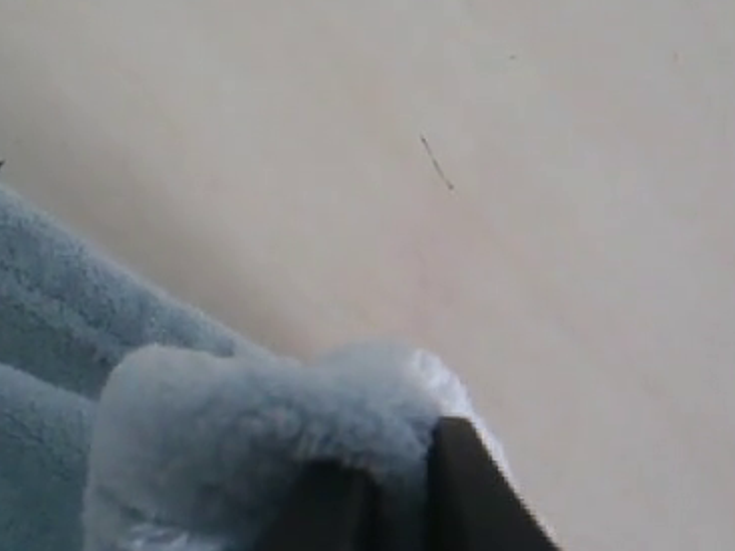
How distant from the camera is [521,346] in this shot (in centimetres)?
35.2

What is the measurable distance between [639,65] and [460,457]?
1.151 ft

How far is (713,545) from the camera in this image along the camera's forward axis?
361 millimetres

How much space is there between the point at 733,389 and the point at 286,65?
0.700 ft

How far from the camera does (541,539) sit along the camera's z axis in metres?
0.089

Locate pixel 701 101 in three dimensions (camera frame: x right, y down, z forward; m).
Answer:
(0.148, -0.077, 0.430)

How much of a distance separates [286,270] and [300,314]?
0.60 inches

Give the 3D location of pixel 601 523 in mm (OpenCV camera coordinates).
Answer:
(81, 85, 344)

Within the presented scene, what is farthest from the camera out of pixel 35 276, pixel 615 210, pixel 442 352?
pixel 615 210

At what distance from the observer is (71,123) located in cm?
30.7

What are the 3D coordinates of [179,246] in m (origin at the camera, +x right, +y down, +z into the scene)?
(-0.058, -0.009, 0.309)

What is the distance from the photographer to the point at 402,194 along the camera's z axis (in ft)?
1.147

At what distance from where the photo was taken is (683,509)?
36.1 centimetres

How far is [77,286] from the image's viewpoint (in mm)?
289

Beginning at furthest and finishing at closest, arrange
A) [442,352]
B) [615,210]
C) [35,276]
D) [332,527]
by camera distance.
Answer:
1. [615,210]
2. [442,352]
3. [35,276]
4. [332,527]

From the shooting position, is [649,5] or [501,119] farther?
[649,5]

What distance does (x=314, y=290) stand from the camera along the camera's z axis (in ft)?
1.064

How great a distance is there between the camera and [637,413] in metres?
0.364

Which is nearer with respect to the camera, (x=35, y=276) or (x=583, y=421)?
(x=35, y=276)

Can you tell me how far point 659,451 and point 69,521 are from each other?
0.208 meters

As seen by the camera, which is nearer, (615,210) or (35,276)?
(35,276)

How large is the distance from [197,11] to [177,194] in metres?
0.068

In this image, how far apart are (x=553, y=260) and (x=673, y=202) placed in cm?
7.2
